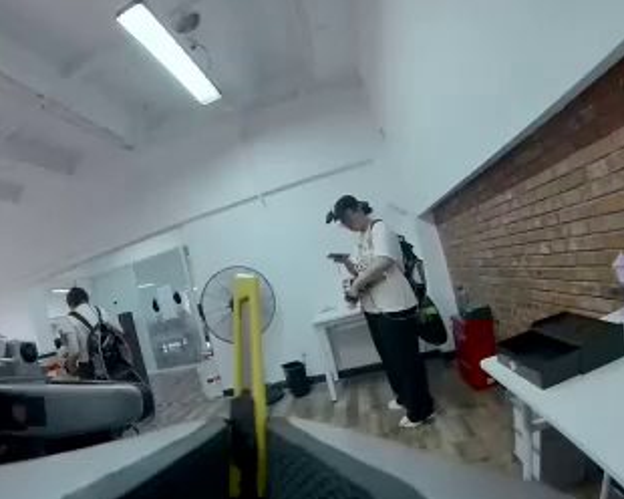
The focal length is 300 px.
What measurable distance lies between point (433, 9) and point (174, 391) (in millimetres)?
4253

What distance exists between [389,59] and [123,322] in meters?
3.985

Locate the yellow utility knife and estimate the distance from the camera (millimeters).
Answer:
(248, 385), 109 millimeters

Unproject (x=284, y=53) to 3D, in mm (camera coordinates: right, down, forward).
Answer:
(-205, -1901, 2670)

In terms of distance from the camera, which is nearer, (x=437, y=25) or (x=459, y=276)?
(x=437, y=25)

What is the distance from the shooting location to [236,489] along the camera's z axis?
0.092m

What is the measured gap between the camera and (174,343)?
3.363 metres

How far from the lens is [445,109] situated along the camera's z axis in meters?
1.590

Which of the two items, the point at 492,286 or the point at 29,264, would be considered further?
the point at 29,264

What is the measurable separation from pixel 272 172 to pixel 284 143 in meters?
0.337

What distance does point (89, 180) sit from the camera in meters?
3.481

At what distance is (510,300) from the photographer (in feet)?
5.608

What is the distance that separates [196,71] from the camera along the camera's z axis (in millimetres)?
2000

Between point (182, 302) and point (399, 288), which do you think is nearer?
point (399, 288)

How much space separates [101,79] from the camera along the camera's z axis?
220.3 cm

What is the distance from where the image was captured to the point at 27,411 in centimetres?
11.9

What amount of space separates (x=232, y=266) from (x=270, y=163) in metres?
1.182

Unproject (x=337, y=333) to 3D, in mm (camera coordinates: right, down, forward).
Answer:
(264, 832, 3003)
